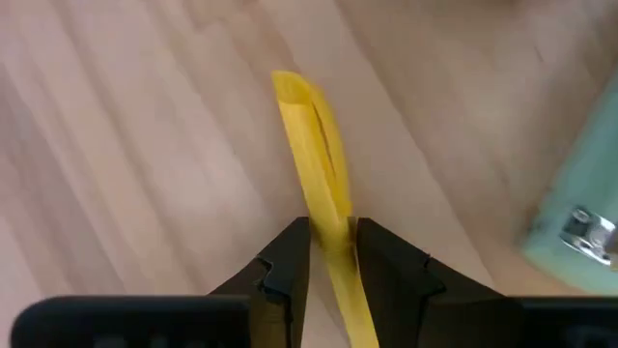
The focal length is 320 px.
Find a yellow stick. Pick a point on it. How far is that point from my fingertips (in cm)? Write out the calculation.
Where the fingertips would meet: pixel (338, 229), depth: about 10.9 cm
Yellow stick: pixel (316, 145), depth: about 10.0 cm
Ahead = object depth - fingertip depth = 10.0 - 10.9 = -0.9 cm
Right of the fingertips: about -0.8 cm
Down from the fingertips: about -2.8 cm
Distance = sqrt(ahead^2 + right^2 + down^2) = sqrt((-0.9)^2 + (-0.8)^2 + (-2.8)^2) = 3.0 cm
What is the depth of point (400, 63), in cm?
11.0
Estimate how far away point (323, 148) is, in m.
0.102
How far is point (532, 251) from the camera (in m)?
0.109
